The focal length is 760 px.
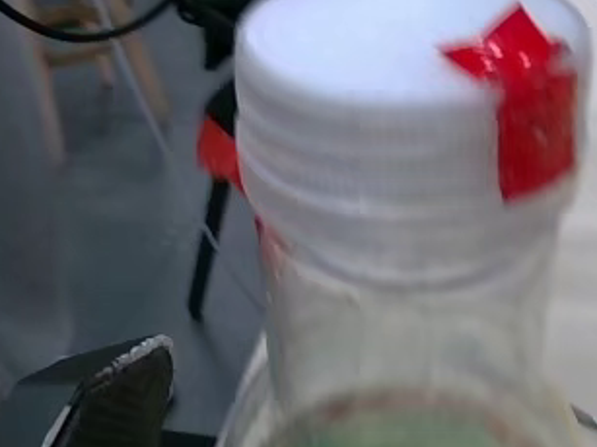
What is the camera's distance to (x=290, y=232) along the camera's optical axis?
7.9 centimetres

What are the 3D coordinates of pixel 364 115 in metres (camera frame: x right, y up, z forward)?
(0.006, 0.009, 0.066)

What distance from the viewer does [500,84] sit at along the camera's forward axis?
0.07m

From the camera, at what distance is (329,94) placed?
2.58 inches

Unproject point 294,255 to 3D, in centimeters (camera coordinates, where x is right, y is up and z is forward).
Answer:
(0.0, -0.4, 8.2)

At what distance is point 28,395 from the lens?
0.249ft

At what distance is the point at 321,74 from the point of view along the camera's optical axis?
0.219 feet

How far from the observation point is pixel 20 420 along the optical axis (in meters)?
0.07

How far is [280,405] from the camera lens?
11.0cm

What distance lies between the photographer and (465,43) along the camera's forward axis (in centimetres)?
7.0

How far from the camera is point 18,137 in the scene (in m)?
0.94

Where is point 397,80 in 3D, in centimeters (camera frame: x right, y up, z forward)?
(0.9, 1.2, 6.6)
